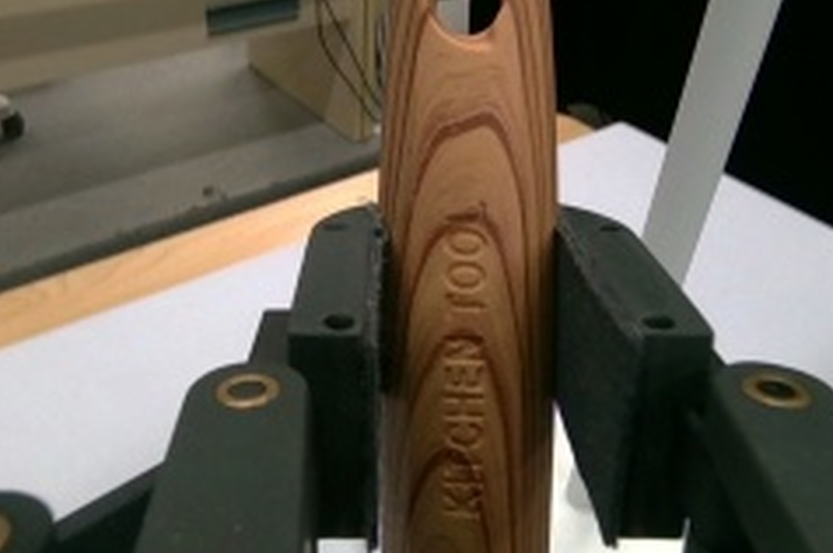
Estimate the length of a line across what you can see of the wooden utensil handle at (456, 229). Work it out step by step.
True size ≈ 2.0 cm
Edge pixels: (390, 229), (551, 229)
Apparent size = 551 - 390 = 161 px
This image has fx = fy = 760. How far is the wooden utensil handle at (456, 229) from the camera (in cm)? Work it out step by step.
Distance from the camera = focal length * true size / apparent size = 760 * 2.0 / 161 = 9.4 cm
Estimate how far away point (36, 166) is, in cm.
176.8
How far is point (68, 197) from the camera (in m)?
1.669
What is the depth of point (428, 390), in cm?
9.5
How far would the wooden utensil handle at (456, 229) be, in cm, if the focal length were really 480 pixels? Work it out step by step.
Distance from the camera = focal length * true size / apparent size = 480 * 2.0 / 161 = 6.0 cm
